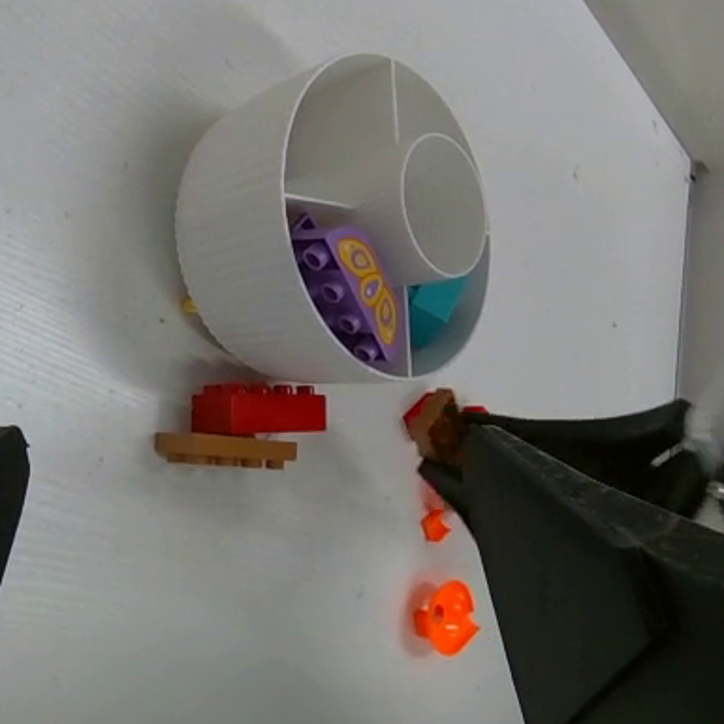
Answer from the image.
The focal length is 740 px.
Query: If this photo were flipped left to right, which half would the red lego at pixel (232, 409) appear in, right or left?
A. right B. left
Result: A. right
Query: Suppose you trimmed away the left half of the picture. Would most of the red lego at pixel (232, 409) remain?
A. no B. yes
Result: A. no
